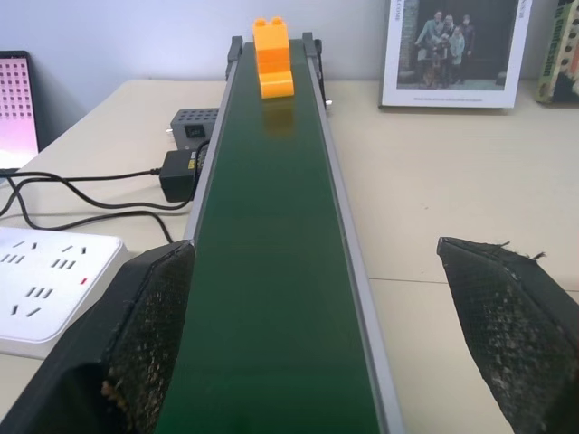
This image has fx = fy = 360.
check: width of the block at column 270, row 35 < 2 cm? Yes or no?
no

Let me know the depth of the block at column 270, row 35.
35.8 cm

